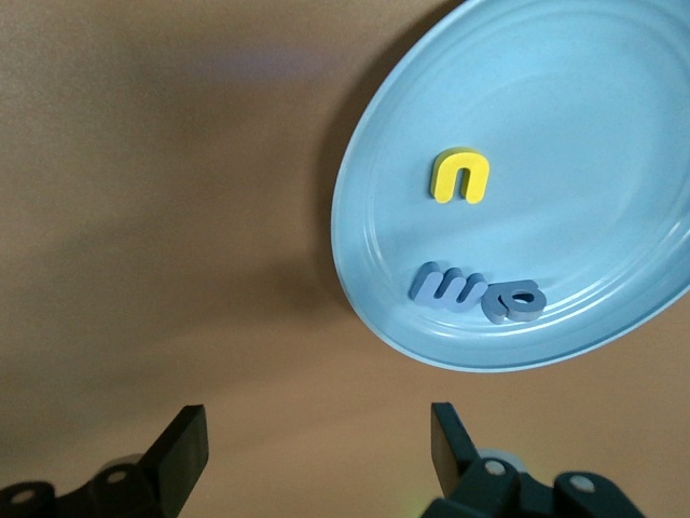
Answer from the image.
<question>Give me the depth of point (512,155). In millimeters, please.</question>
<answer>188 mm</answer>
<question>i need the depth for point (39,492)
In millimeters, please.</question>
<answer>99 mm</answer>
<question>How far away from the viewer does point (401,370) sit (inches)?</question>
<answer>10.5 in</answer>
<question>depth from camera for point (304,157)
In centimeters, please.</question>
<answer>18.3 cm</answer>
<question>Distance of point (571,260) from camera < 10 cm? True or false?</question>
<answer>False</answer>
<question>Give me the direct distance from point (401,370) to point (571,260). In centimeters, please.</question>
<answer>12.0 cm</answer>
